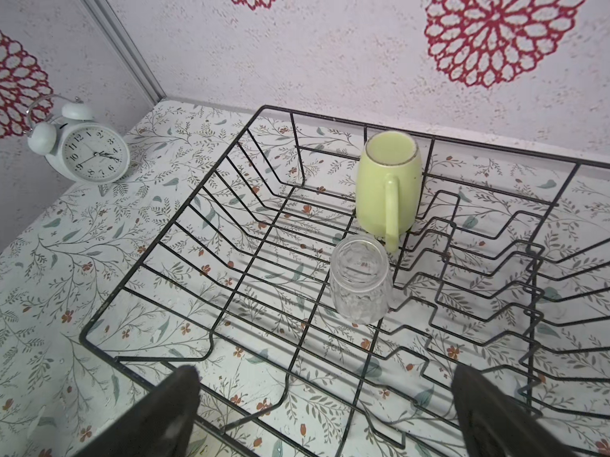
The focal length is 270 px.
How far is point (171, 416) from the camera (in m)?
0.080
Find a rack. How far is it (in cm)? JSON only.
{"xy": [544, 296], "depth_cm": 31.3}
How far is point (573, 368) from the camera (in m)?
0.275
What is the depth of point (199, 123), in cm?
59.2
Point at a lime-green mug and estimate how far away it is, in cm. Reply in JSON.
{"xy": [389, 180], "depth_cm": 27.9}
